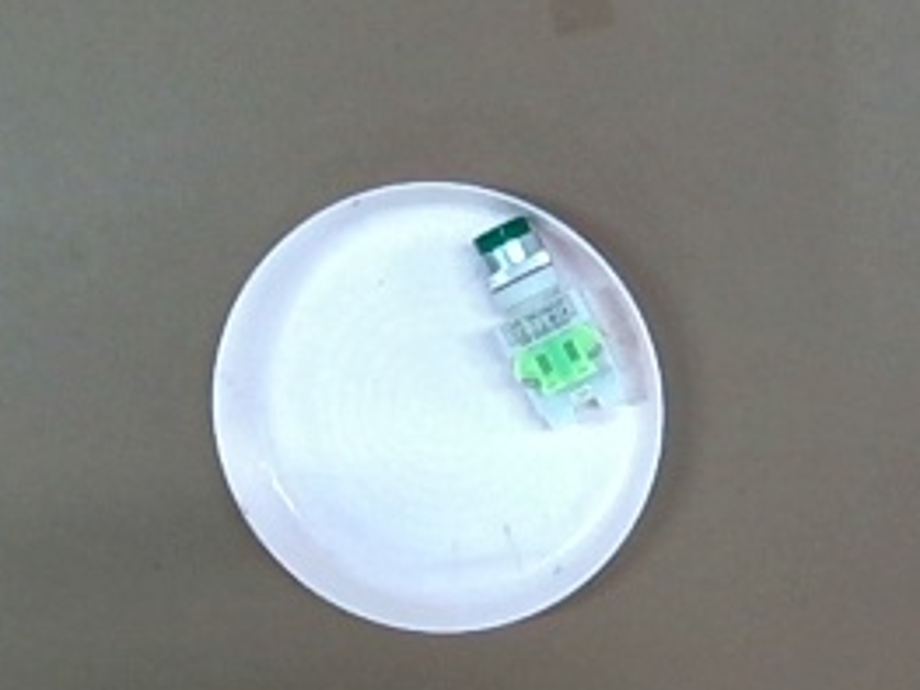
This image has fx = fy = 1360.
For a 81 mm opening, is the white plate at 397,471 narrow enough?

No

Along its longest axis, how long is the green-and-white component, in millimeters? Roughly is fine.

About 78 mm

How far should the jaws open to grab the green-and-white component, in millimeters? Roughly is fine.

About 36 mm

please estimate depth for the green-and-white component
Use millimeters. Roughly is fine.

About 533 mm

